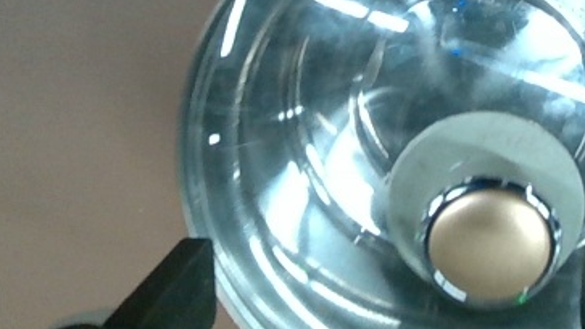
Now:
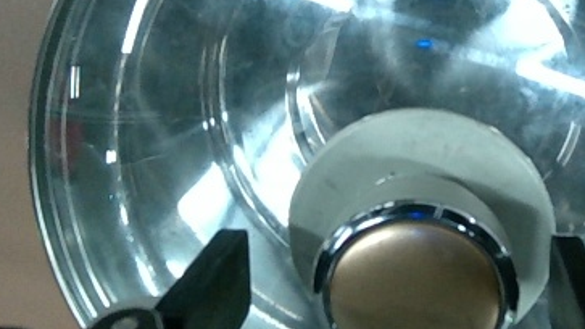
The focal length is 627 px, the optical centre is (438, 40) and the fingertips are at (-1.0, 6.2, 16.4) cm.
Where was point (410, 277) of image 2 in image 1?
[486, 230]
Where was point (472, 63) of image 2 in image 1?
[508, 76]
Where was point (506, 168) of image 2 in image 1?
[551, 157]
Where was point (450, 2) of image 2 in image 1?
[490, 25]
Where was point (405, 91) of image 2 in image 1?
[450, 96]
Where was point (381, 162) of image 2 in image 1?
[459, 150]
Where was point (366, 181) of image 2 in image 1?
[448, 164]
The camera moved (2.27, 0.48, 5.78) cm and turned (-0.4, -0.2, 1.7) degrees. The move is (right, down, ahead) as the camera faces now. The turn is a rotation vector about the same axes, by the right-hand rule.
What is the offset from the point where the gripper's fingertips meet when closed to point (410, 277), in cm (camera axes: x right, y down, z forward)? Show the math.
In image 1: (486, 230)
Lens distortion: small
Without the rotation = (486, 230) rotated by (0.4, 0.2, -1.7) degrees = (494, 224)
Parallax in x = 494 - 410 = 84 px
Pixels from centre = 494 - 438 = 56 px
Depth = (focal length * move right - pixels from centre * move ahead) / parallax = (627 * 2.27 - 56 * 5.78) / 84 = (1423.29 - 323.68) / 84 = 1099.61 / 84 = 13.1 cm
Right of the camera = (x - centre x) * depth / focal length = (410 - 438) * 13.1 / 627 = -0.6 cm
Down from the camera = (y - centre y) * depth / focal length = (277 - 40) * 13.1 / 627 = 5.0 cm
From the fingertips = (right, down, depth) - fingertips = (-0.6, 5.0, 13.1) - (-1.0, 6.2, 16.4) = (0.4, -1.2, -3.3) cm
Between the fingers? maybe
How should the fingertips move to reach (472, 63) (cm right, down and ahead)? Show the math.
In image 1: (508, 76)
Lens distortion: small
Without the rotation = (508, 76) rotated by (0.4, 0.2, -1.7) degrees = (511, 69)
Parallax in x = 511 - 472 = 39 px
Pixels from centre = 511 - 438 = 73 px
Depth = (focal length * move right - pixels from centre * move ahead) / parallax = (627 * 2.27 - 73 * 5.78) / 39 = (1423.29 - 421.94) / 39 = 1001.35 / 39 = 25.7 cm
Right of the camera = (x - centre x) * depth / focal length = (472 - 438) * 25.7 / 627 = 1.4 cm
Down from the camera = (y - centre y) * depth / focal length = (63 - 40) * 25.7 / 627 = 0.9 cm
From the fingertips = (right, down, depth) - fingertips = (1.4, 0.9, 25.7) - (-1.0, 6.2, 16.4) = (2.4, -5.3, 9.3) cm
Between the fingers? no
